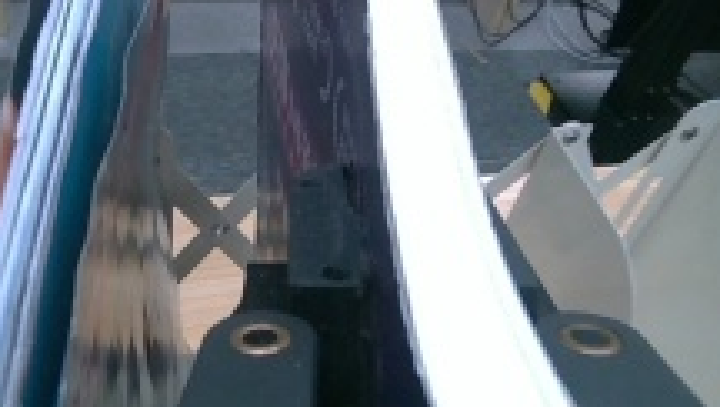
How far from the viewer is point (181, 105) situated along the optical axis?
1.444 meters

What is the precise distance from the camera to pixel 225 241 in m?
0.341

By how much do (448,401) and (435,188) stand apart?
0.072 ft

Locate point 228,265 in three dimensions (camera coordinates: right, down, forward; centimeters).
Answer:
(-8.2, 3.8, 44.4)

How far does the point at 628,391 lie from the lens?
0.068 m

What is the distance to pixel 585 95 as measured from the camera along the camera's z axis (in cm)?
175.0

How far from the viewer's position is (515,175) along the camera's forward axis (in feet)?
1.230

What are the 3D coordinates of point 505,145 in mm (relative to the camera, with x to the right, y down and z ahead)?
(312, -128, 1603)

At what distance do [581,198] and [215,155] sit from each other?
43.68 inches

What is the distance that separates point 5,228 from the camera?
83 millimetres

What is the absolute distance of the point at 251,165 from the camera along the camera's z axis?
137.1cm

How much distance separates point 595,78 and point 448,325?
186.5cm

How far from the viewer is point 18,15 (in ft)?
5.032

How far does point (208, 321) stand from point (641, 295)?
10.03 inches

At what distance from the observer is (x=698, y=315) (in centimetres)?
40.3

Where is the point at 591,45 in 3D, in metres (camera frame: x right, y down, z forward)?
(0.606, -0.419, 1.945)

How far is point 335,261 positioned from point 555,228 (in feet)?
0.939
